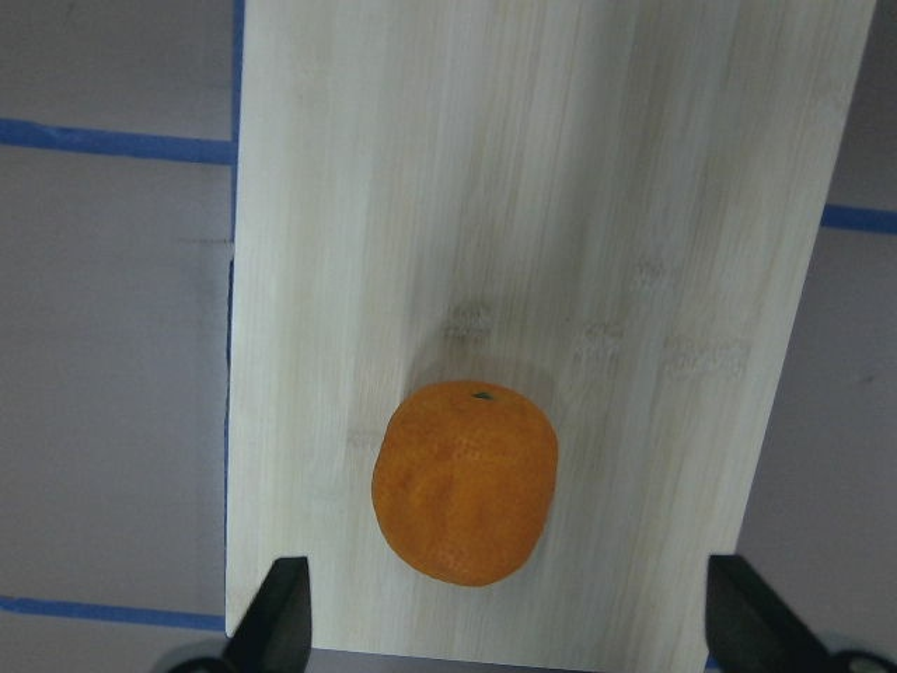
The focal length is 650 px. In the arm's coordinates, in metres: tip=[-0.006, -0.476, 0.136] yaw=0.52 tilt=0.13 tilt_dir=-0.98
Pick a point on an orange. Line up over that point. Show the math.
Orange: pixel (463, 490)
Where the gripper would land: (486, 452)
Gap right in the image: about -0.008 m
Gap up in the image: about -0.013 m
Image right, in the arm's axes = (cos(yaw), sin(yaw)) = (cos(0.52), sin(0.52)) = (0.868, 0.497)
Image up, in the arm's axes = (-sin(yaw), cos(yaw)) = (-0.497, 0.868)
Move = gap right * image right + gap up * image up = -0.008 * (0.868, 0.497) + (-0.013) * (-0.497, 0.868) = (0.000, -0.015) m
Goal = tip + move = (-0.006, -0.476) + (0.000, -0.015) = (-0.006, -0.491) m
Length of the move = sqrt(0.000^2 + (-0.015)^2) = 0.015 m
Already lined up (within 0.02 m)? 0.015 < 0.02, so yes
